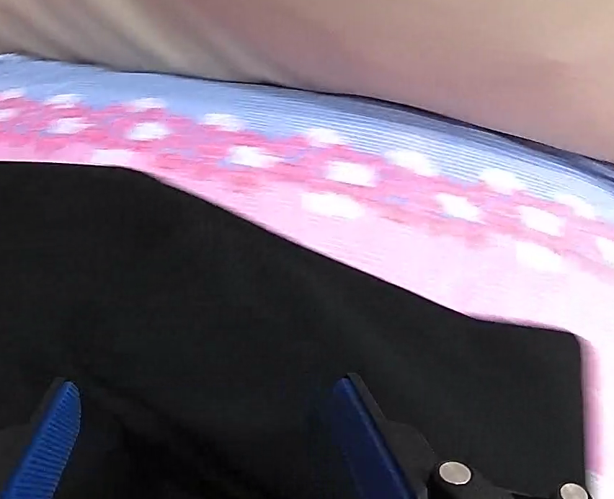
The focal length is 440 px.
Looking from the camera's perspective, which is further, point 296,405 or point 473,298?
point 473,298

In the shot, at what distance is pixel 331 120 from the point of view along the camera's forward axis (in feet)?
1.551

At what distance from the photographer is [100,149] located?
0.367 m

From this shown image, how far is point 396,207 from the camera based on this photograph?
37.2 centimetres

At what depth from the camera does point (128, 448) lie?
0.167 metres

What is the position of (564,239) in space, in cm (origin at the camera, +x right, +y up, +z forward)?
(25.8, 1.3, 38.9)

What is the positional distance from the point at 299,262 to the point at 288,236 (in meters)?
0.046

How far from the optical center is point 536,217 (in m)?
0.406

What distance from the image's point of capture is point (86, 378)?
0.610ft

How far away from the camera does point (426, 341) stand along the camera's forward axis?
0.822ft

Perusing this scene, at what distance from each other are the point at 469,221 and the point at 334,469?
0.874 feet

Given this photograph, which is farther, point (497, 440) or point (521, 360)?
point (521, 360)

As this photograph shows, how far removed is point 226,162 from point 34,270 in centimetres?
20.1

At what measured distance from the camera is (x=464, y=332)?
0.261 m

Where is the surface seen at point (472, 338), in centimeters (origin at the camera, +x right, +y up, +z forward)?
(10.4, -5.2, 25.9)

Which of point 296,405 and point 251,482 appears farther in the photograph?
point 296,405

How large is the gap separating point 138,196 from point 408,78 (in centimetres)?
29.7
